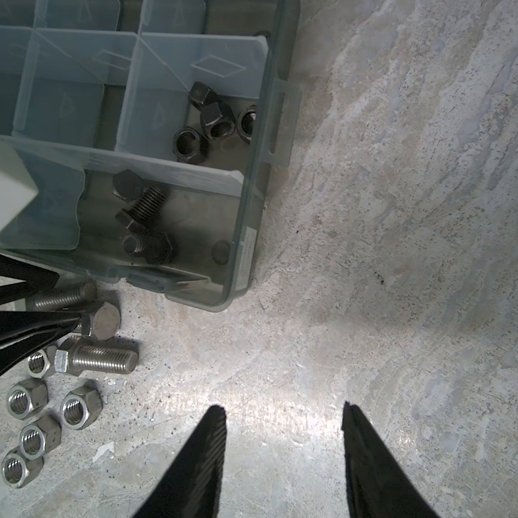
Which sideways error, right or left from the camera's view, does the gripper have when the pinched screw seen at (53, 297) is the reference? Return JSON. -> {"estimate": "right"}
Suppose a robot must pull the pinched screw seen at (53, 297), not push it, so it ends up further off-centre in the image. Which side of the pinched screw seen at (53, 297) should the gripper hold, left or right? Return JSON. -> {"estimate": "left"}
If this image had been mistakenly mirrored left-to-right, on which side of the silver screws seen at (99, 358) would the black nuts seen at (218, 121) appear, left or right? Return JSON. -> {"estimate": "left"}
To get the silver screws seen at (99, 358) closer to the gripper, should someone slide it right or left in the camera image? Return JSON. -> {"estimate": "right"}
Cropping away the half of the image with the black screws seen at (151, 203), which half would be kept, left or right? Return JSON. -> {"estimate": "right"}
